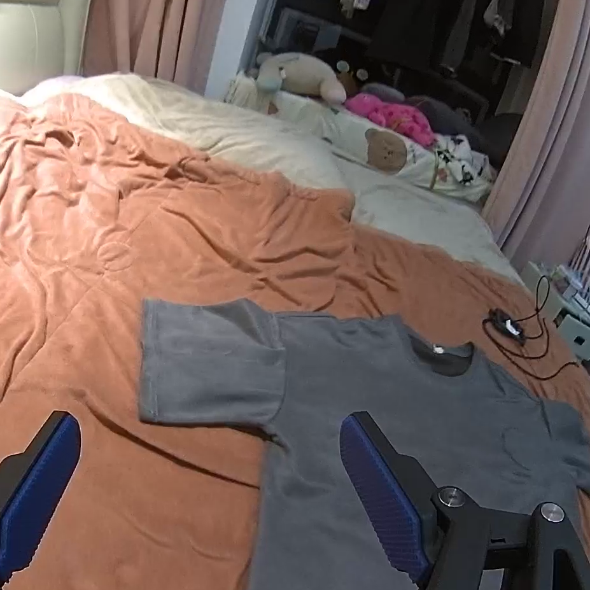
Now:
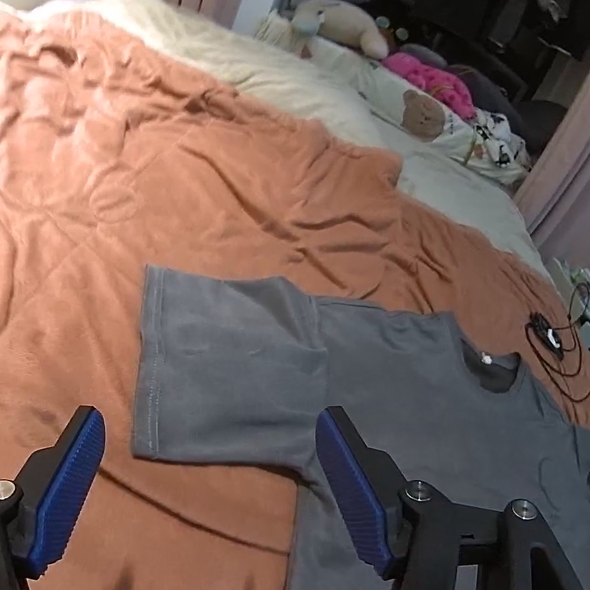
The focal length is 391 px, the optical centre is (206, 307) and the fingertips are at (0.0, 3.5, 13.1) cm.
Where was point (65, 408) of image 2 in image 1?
[91, 388]
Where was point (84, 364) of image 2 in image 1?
[103, 363]
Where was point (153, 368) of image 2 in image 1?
[152, 364]
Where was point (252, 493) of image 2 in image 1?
[228, 445]
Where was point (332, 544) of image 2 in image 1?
[292, 478]
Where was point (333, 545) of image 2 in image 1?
[293, 478]
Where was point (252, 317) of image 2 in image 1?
[224, 330]
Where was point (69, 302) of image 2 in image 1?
[89, 325]
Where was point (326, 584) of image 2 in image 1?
[290, 510]
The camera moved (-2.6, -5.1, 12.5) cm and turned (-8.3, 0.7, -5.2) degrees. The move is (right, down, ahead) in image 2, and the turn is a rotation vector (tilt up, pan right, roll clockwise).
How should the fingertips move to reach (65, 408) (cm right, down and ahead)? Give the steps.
In image 1: (91, 388)
Lens distortion: noticeable, but triangulation still works here
Corrected for the turn = (91, 388) rotated by (8.3, -0.7, 5.2) degrees = (84, 320)
Shift in y = 320 - 408 = -88 px
Pixels from centre = 320 - 307 = 13 px
Depth = (focal length * move down - pixels from centre * move ahead) / shift = (391 * (-5.1) - 13 * 12.5) / (-88) = (-1994.1 - 162.5) / (-88) = -2156.6 / (-88) = 24.5 cm
Right of the camera: about -9.5 cm
Down from the camera: about 6.8 cm
Offset = (right, down, depth) - fingertips = (-9.5, 6.8, 24.5) - (0.0, 3.5, 13.1) = (-9.5, 3.3, 11.4) cm
Is that point where the fingertips would close? no
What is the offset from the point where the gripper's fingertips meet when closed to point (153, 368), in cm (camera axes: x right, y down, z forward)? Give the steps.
In image 1: (152, 364)
Lens distortion: small
Corrected for the turn = (152, 364) rotated by (8.3, -0.7, 5.2) degrees = (145, 302)
Shift in y = 302 - 368 = -66 px
Pixels from centre = 302 - 307 = -5 px
Depth = (focal length * move down - pixels from centre * move ahead) / shift = (391 * (-5.1) - (-5) * 12.5) / (-66) = (-1994.1 - (-62.5)) / (-66) = -1931.6 / (-66) = 29.3 cm
Right of the camera = (x - centre x) * depth / focal length = (153 - 206) * 29.3 / 391 = -4.0 cm
Down from the camera = (y - centre y) * depth / focal length = (368 - 307) * 29.3 / 391 = 4.6 cm
Offset = (right, down, depth) - fingertips = (-4.0, 4.6, 29.3) - (0.0, 3.5, 13.1) = (-4.0, 1.1, 16.2) cm
Is that point where the fingertips would close? no
